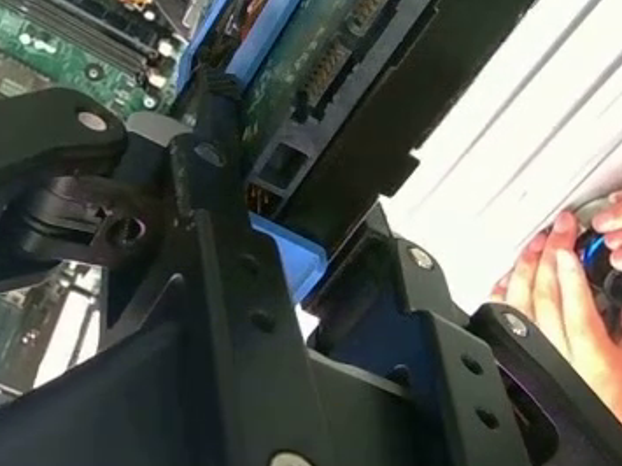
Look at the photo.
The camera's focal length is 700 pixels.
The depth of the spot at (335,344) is 5.1 inches.
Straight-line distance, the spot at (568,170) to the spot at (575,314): 3.8 inches.
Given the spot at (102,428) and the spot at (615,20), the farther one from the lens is the spot at (615,20).
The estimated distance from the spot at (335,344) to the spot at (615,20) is 15.1 inches.
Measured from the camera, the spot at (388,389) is 3.7 inches away.
